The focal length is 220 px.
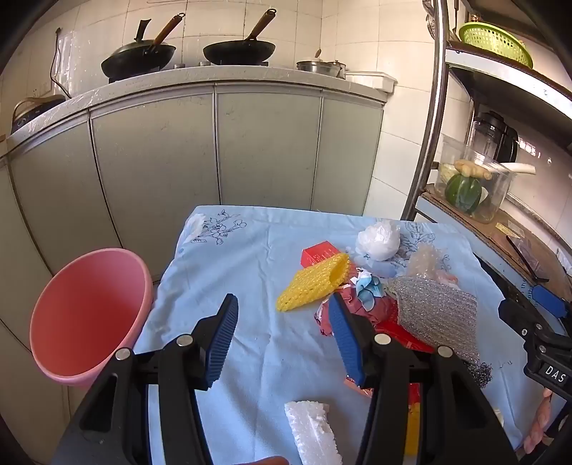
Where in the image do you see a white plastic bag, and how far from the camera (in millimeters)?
[379, 240], 280 millimeters

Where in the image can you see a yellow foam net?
[311, 286]

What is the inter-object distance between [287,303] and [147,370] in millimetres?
161

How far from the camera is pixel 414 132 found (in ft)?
2.484

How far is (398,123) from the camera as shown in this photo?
31.79 inches

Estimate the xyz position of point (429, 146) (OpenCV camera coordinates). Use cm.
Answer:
(34.3, -22.7, 40.2)

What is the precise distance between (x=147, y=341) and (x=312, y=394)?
0.530 ft

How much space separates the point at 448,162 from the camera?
1.291ft

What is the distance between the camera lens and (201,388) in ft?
0.208

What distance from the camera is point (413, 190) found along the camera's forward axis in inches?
18.84

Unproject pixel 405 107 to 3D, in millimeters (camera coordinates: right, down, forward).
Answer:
(541, -606, 738)

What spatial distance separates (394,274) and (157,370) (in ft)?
0.986

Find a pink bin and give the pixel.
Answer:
[89, 315]

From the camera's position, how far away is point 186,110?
519 mm

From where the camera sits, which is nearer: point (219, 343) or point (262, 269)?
point (219, 343)

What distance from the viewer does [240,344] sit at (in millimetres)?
193

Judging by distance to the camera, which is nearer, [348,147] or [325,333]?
[325,333]

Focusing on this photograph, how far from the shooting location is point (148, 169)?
1.827 ft

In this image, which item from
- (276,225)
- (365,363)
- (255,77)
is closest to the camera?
(365,363)

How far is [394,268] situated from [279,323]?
0.188m

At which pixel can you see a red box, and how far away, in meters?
(318, 252), 0.274 meters
